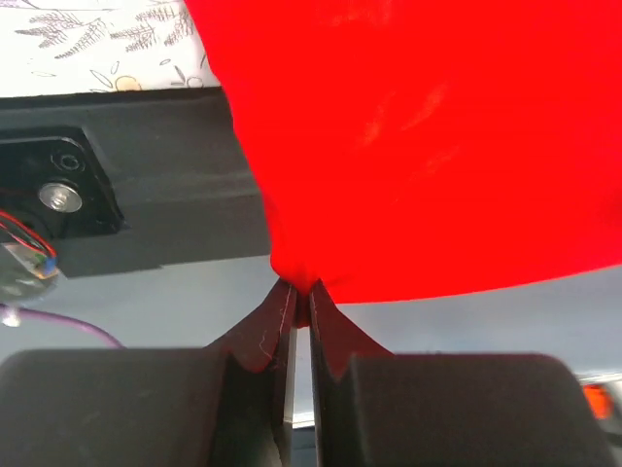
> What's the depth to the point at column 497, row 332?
The camera is 419 mm from the point at column 497, row 332.
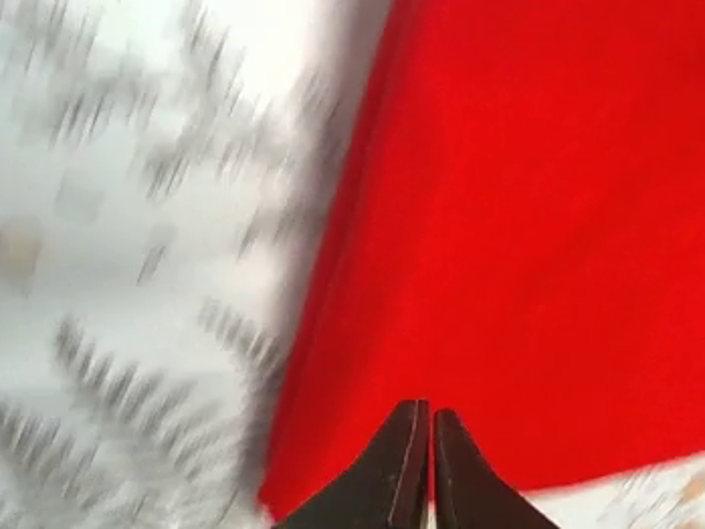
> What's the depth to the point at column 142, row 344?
The camera is 171 mm from the point at column 142, row 344.
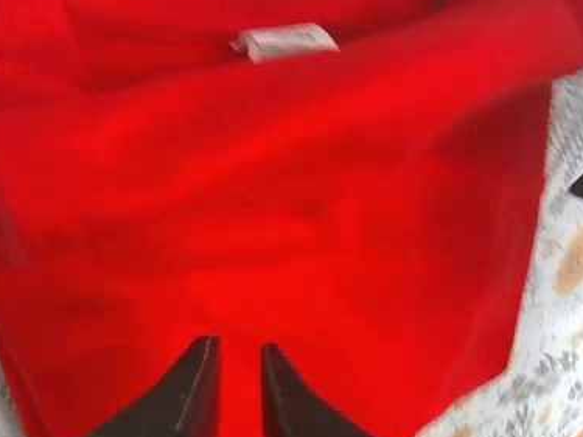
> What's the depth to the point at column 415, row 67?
The camera is 179 mm from the point at column 415, row 67.
